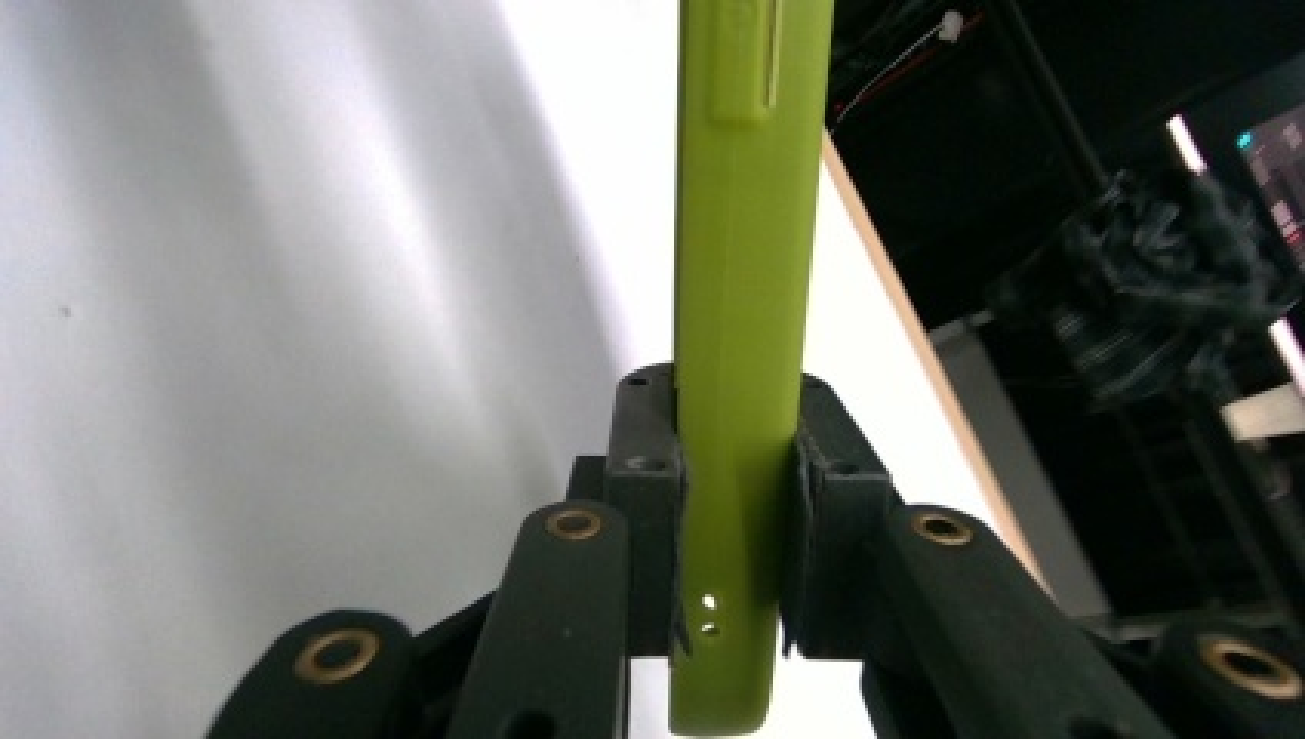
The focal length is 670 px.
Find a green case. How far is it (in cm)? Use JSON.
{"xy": [755, 41], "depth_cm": 6.9}
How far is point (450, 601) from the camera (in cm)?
14.2
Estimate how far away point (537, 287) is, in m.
0.194
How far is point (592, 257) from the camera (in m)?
0.217
